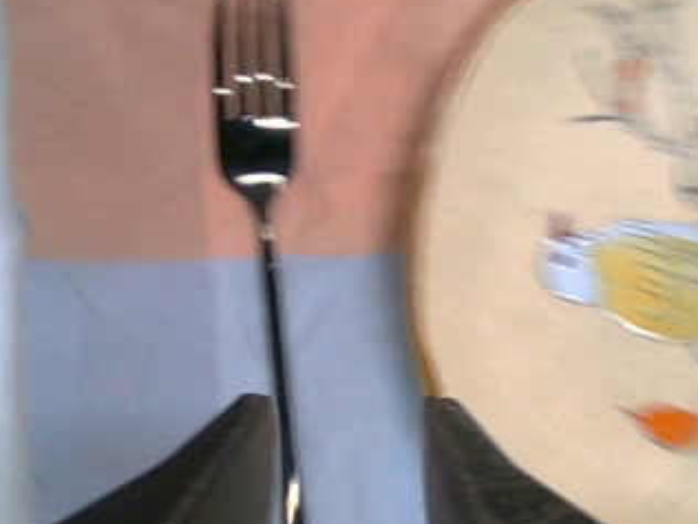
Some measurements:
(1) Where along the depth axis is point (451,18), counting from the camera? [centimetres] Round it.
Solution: 24
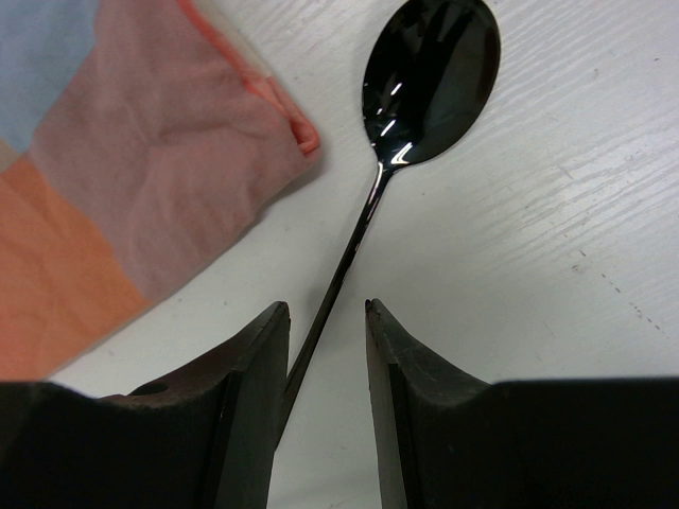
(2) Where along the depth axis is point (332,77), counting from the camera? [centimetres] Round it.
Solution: 14
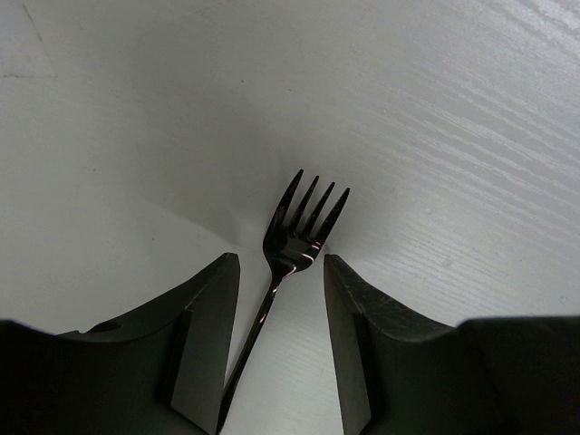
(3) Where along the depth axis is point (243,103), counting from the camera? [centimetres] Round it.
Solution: 13
